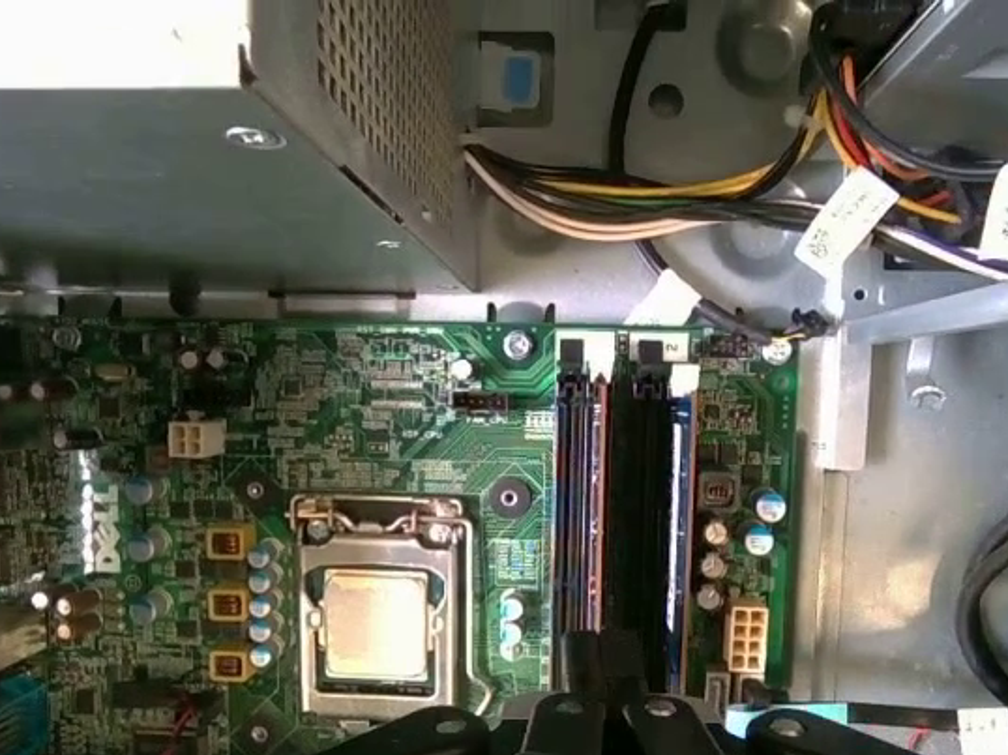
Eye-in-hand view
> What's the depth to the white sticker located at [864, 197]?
Its depth is about 17.4 cm.
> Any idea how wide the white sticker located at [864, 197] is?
It measures about 1.2 cm.
